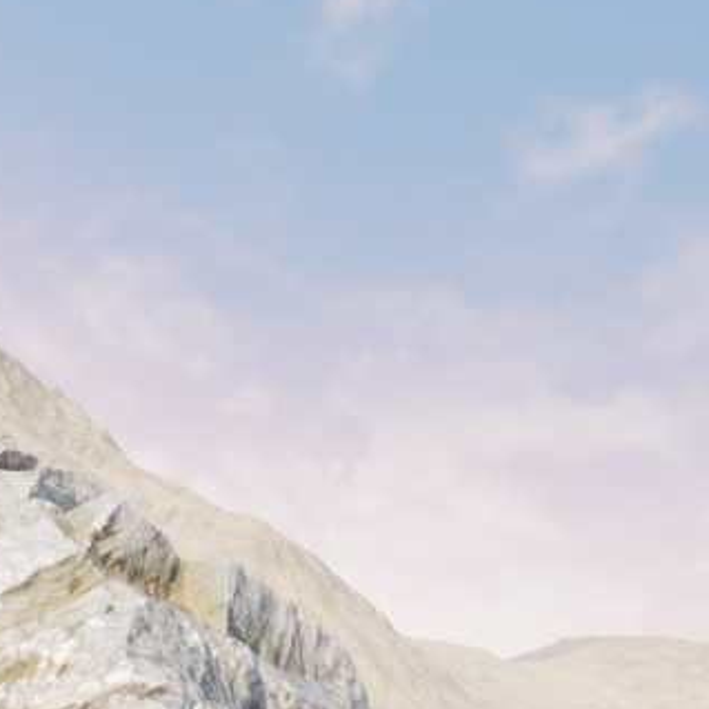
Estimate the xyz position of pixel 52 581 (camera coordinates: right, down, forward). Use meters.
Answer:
(-13.08, 9.91, 27.97)

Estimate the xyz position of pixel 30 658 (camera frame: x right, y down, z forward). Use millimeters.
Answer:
(-10212, 9684, 19873)

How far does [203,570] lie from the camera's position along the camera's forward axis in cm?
3283

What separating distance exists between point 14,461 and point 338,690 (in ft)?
80.3

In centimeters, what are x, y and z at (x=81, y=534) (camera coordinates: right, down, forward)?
(-1266, 843, 3045)

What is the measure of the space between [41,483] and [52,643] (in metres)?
20.9

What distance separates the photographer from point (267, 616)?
33.7 metres

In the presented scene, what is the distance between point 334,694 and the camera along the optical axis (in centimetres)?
3536

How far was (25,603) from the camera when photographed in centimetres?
2657

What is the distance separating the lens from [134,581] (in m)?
30.8

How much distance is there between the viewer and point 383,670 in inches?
2743

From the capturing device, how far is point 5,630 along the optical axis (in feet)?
83.8

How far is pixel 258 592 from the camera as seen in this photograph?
33510mm

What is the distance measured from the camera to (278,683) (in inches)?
1090

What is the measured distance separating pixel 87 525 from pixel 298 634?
12.9m
